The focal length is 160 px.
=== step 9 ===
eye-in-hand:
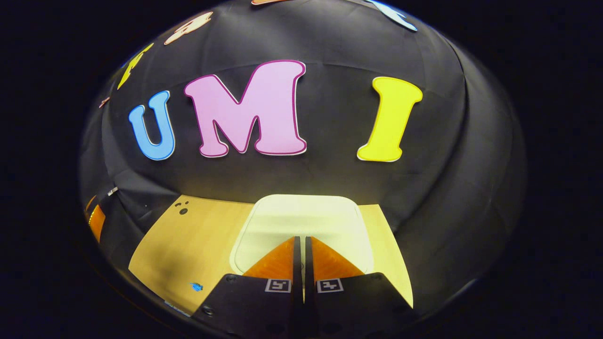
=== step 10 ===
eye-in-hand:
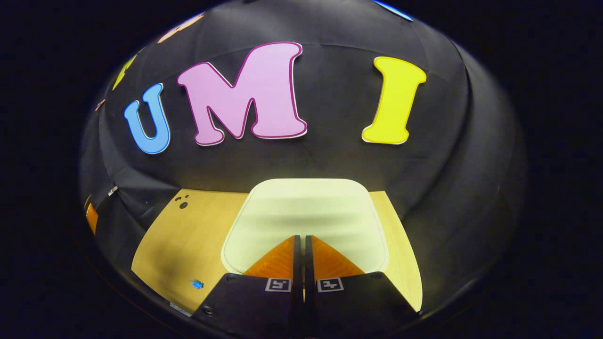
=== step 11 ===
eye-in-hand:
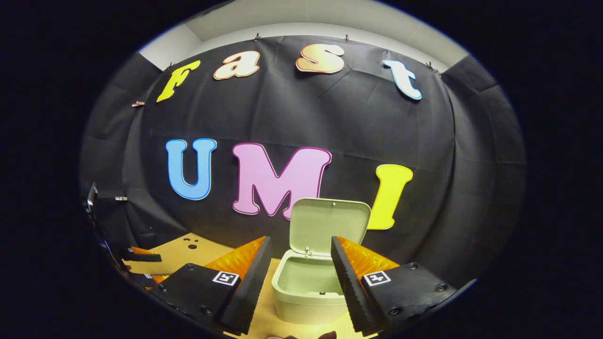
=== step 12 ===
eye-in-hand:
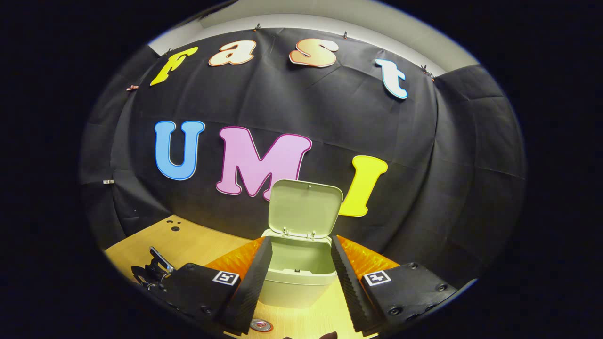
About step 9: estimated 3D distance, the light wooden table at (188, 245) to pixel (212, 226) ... 15.7cm
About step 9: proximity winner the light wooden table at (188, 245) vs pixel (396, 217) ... the light wooden table at (188, 245)
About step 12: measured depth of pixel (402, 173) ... 56.4cm
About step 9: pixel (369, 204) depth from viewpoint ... 62.0cm
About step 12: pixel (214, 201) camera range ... 59.6cm
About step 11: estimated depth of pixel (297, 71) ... 45.5cm
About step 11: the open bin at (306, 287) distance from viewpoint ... 38.5cm
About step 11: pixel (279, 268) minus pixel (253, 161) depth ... -23.1cm
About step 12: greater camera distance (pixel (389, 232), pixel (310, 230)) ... pixel (389, 232)
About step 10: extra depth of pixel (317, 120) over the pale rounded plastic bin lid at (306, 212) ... 14.9cm
